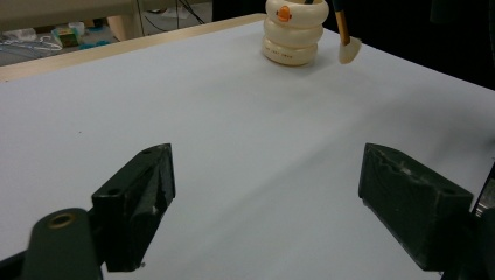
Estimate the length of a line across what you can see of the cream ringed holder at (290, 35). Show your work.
Real span ≈ 9.5 cm
Opposite edges: (264, 29), (321, 34)
Span in the image = √((321 − 264)² + (34 − 29)²) = 57 px
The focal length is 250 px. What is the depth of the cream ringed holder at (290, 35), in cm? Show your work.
Depth = focal length × real span / span in the image = 250 × 9.5 / 57 = 41.7 cm
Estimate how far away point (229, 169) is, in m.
0.27
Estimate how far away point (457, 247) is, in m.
0.06
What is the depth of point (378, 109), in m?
0.38
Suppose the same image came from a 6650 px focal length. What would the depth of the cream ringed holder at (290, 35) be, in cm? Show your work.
Depth = focal length × real span / span in the image = 6650 × 9.5 / 57 = 1108.3 cm
